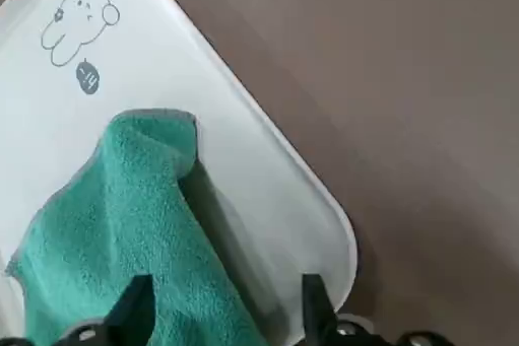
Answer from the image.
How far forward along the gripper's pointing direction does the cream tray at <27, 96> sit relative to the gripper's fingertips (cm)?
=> 13.4
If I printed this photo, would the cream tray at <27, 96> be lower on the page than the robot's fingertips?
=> no
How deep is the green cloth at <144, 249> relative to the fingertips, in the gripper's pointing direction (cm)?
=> 0.6
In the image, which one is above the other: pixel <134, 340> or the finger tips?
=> the finger tips
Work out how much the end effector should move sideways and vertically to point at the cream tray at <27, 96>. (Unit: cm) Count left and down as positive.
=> 15.2, -7.7
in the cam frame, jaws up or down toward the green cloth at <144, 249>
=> up
